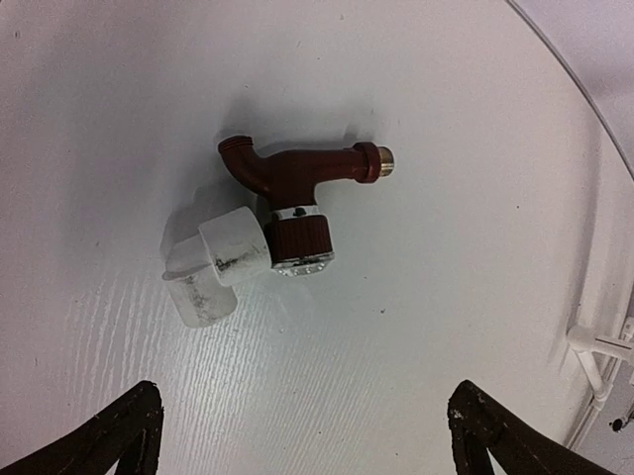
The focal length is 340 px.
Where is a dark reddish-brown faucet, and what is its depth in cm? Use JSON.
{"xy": [284, 177], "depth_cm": 18.5}
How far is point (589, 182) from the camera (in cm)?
37.9
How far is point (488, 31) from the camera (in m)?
0.274
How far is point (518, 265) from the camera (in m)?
0.310
